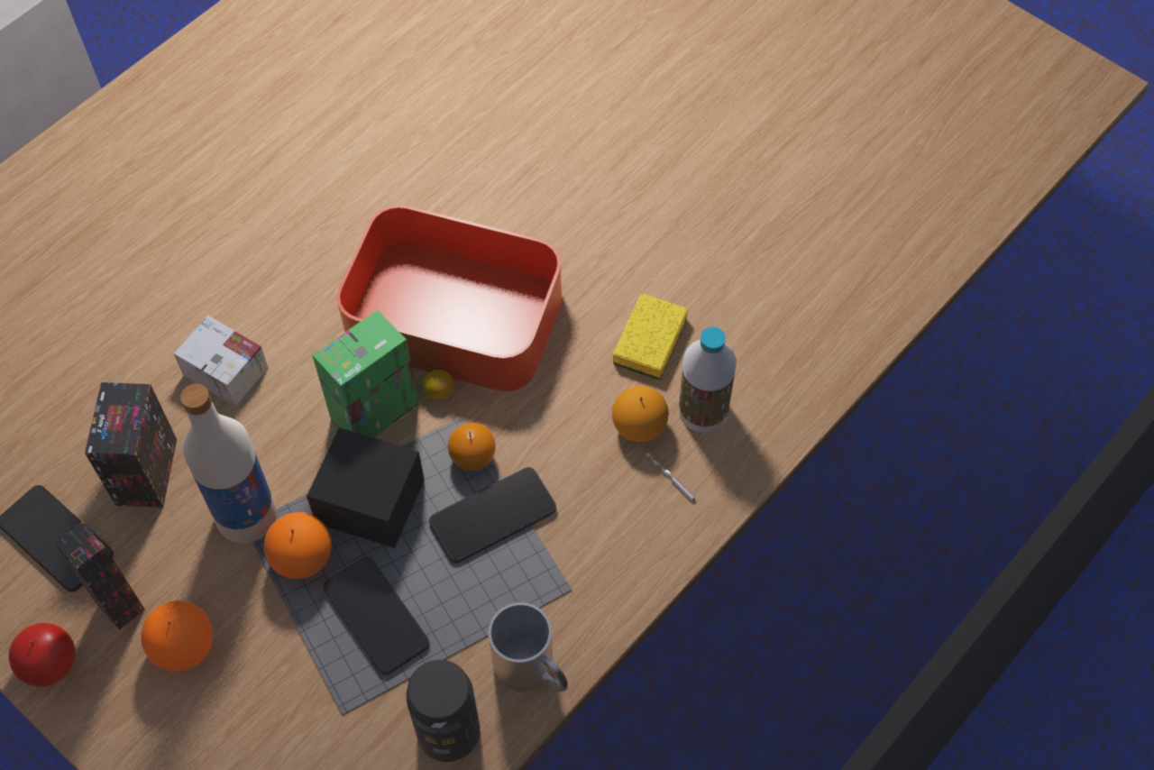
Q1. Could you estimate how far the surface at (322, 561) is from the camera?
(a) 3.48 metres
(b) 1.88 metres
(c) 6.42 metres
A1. b

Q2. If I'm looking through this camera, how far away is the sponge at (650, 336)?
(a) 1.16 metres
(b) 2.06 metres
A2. b

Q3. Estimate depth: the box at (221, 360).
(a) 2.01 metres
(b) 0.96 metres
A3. a

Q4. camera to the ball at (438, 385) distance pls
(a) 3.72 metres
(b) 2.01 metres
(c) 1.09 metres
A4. b

